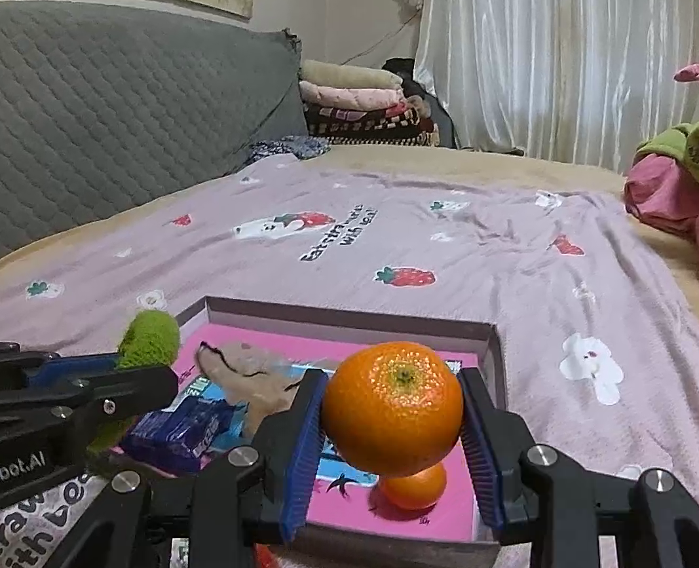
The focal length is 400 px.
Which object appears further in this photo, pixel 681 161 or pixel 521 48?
pixel 521 48

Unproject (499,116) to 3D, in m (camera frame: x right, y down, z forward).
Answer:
(0.984, -1.128, 2.394)

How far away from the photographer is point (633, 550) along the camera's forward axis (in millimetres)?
50

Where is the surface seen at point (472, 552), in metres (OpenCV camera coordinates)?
(0.052, 0.124, 0.149)

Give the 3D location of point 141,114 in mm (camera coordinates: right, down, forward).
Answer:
(-574, -448, 917)

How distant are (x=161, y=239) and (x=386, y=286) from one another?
406mm

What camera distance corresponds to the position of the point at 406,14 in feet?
7.575

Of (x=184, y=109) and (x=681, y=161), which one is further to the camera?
(x=184, y=109)

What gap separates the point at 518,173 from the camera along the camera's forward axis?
3.682 feet

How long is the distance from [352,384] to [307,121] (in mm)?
2024

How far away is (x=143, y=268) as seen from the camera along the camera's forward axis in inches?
20.56

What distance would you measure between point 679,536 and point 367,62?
2.922m

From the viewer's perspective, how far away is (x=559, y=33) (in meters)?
2.008

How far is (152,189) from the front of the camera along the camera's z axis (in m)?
0.986

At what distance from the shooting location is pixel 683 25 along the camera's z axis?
160.4 centimetres

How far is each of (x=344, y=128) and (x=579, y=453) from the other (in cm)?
190.7

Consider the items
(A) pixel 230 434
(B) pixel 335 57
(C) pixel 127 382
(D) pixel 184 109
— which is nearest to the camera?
(C) pixel 127 382

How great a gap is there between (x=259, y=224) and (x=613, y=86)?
2643 mm

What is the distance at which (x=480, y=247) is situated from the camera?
0.588 m

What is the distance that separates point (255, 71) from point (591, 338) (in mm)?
1551

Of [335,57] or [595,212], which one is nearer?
[595,212]

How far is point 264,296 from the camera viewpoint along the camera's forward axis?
0.475m

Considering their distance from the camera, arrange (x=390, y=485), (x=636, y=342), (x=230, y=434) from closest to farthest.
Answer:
(x=390, y=485) < (x=230, y=434) < (x=636, y=342)
